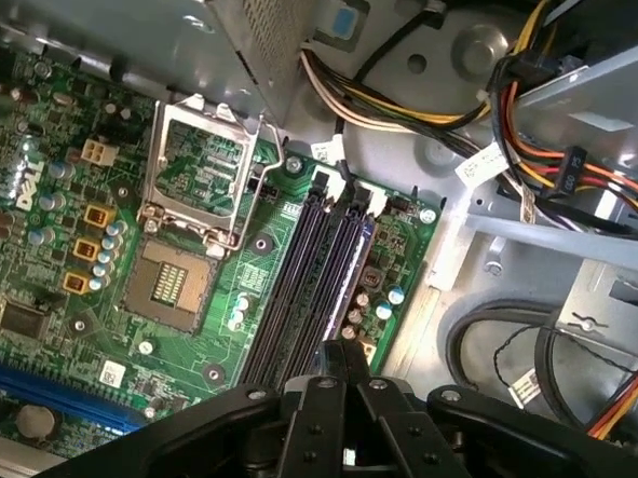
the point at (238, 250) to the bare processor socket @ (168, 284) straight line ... 1.6 in
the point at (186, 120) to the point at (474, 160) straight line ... 5.1 in
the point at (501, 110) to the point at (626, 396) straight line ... 5.2 in
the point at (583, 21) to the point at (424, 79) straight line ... 3.3 in
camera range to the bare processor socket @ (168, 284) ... 8.7 in
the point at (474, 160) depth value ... 7.5 in
